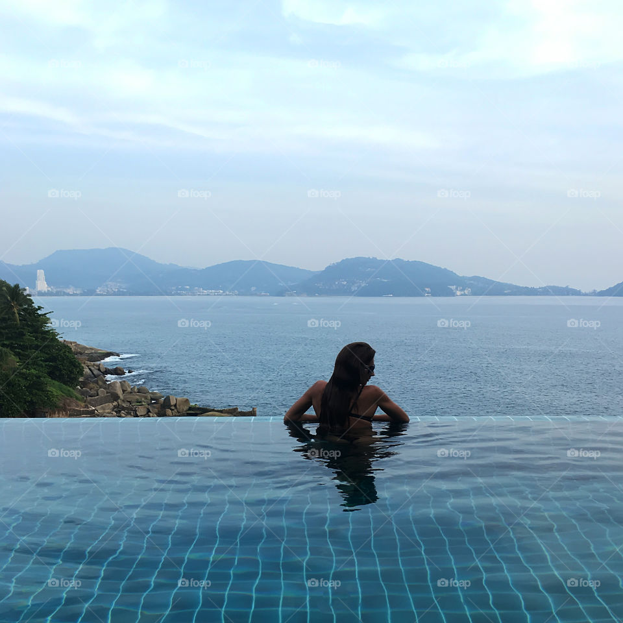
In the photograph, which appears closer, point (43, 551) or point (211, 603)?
point (211, 603)

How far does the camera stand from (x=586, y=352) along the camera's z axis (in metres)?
67.2

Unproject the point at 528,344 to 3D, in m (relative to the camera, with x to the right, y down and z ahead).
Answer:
(29.23, 4.41, 73.56)

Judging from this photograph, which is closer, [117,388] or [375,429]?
[375,429]

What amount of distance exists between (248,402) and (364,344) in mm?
31057

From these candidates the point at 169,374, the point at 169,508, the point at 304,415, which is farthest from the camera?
the point at 169,374

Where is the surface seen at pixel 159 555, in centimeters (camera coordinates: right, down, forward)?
(-119, 192, 430)

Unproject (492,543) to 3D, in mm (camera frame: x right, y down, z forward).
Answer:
(1489, 1905, 4484)

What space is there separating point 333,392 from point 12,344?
1006 inches

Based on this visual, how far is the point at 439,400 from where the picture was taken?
123 feet

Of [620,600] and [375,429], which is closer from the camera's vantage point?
[620,600]

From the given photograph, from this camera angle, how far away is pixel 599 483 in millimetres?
6027

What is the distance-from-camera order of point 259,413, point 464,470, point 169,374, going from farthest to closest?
point 169,374
point 259,413
point 464,470

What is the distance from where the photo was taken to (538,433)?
8312mm

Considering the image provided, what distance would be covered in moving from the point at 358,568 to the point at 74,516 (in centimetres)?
277

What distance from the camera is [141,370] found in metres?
49.2

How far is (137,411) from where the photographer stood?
25734 mm

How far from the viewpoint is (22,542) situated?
4.57 m

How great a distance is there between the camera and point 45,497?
18.6ft

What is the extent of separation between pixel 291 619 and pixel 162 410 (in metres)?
23.2

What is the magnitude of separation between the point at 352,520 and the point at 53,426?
6026 mm

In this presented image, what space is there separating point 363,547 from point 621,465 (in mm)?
4075

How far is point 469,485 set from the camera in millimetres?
5898
